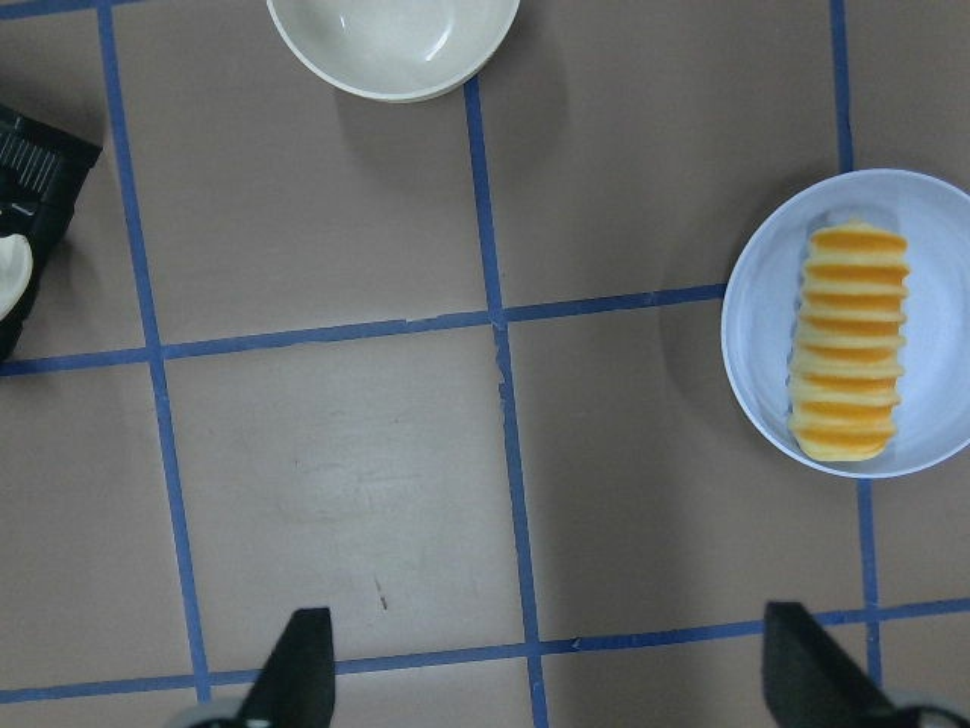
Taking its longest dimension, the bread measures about 0.148 m.
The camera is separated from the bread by 0.435 m.
